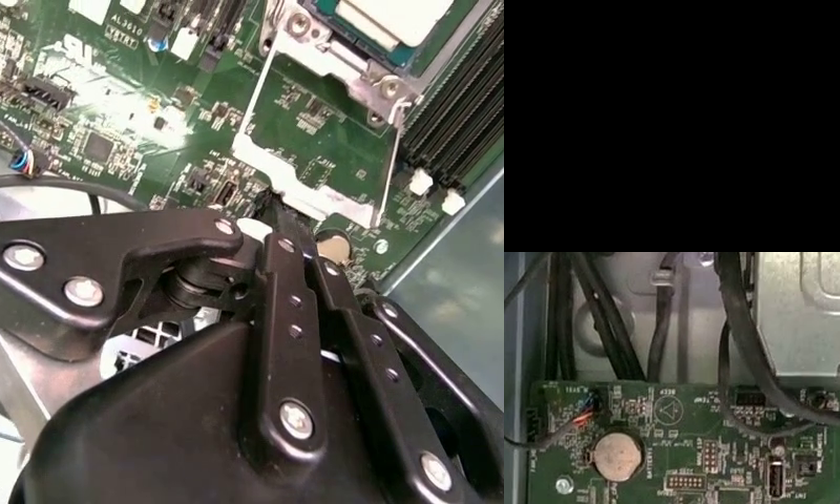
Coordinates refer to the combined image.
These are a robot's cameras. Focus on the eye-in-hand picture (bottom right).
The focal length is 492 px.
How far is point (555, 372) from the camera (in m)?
0.223
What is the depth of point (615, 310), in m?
0.219
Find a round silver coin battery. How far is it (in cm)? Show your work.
Location: (618, 459)
Edge pixels: (600, 474), (634, 439)
Span in pixels = sqrt((634 - 600)**2 + (474 - 439)**2) = 49 px
True span ~ 2.0 cm
Depth = focal length * true span / span in pixels = 492 * 2.0 / 49 = 20.1 cm
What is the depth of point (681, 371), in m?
0.223
